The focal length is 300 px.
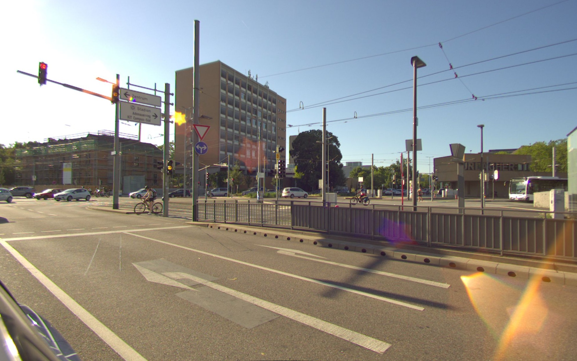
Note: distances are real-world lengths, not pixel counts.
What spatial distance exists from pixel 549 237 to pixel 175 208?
22945 millimetres

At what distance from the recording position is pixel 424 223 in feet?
23.8

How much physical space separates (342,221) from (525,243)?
4148 mm

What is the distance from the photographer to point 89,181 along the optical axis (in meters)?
68.9

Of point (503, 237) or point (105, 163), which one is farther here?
point (105, 163)

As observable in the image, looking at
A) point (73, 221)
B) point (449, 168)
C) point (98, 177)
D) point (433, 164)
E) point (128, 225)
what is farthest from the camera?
point (98, 177)

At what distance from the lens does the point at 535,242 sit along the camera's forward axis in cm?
594

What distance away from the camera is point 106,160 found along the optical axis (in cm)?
6987

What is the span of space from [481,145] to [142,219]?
687 inches

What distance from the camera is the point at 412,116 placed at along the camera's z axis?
7.54m

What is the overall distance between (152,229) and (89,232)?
1.92 m

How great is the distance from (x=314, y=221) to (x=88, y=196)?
3832 centimetres

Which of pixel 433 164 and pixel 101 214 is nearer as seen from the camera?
pixel 101 214

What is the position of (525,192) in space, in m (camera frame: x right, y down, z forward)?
(28.23, 1.48, 35.10)

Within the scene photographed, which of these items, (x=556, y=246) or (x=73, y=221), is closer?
(x=556, y=246)

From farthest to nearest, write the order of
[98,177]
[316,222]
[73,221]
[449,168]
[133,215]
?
[98,177] → [449,168] → [133,215] → [73,221] → [316,222]

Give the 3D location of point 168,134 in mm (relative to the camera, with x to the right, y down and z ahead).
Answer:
(-6276, -2389, 16275)

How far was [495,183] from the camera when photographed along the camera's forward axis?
54.6 metres

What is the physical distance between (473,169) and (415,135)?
54.0 meters

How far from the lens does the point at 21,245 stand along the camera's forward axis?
7.37 metres

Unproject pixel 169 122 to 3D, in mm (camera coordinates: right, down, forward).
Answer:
(-6141, -2997, 16142)

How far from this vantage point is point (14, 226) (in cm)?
1072

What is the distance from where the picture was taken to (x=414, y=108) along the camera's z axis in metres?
7.55
